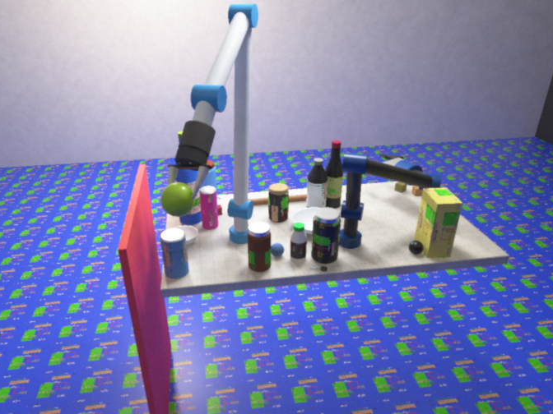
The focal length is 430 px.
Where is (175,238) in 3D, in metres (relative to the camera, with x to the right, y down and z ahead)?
(-0.258, 0.081, 1.089)

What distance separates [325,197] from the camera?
1.47m

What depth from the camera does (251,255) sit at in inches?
45.23

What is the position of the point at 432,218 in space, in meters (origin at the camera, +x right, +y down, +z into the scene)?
(0.417, 0.030, 1.198)

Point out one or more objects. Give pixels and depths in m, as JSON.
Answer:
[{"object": "bottle", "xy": [334, 177], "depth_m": 1.450}, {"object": "can", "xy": [209, 208], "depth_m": 1.328}]

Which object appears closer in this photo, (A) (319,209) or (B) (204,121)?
(B) (204,121)

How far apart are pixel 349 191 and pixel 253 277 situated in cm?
34.7

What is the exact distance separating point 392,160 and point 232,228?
23.77 inches

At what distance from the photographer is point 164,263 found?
3.675 ft

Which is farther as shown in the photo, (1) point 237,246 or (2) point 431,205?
(1) point 237,246

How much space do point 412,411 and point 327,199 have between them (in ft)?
2.84

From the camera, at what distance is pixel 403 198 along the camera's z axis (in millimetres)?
1579

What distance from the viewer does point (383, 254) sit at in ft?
4.13

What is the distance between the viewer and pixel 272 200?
4.522ft

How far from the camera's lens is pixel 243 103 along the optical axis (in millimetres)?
1154

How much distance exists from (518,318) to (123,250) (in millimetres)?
1899

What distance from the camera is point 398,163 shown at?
4.707 ft

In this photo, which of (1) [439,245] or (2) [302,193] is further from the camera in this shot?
(2) [302,193]
